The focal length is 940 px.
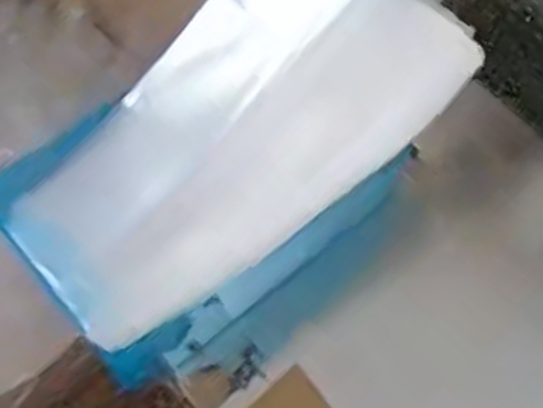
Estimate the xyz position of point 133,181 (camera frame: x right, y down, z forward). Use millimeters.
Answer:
(-69, -12, 471)

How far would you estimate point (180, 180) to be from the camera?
0.472 meters

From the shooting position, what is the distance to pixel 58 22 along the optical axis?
880 millimetres

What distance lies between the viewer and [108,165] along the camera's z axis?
1.545ft

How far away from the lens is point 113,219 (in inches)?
18.51

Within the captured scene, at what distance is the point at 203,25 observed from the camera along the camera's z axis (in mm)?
479

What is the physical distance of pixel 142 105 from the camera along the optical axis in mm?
470

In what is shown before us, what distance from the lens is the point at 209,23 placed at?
48.0 centimetres

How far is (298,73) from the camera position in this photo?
0.477 meters

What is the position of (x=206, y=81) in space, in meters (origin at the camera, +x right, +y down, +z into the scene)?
(-0.033, -0.063, 0.476)

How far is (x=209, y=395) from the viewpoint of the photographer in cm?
48.3
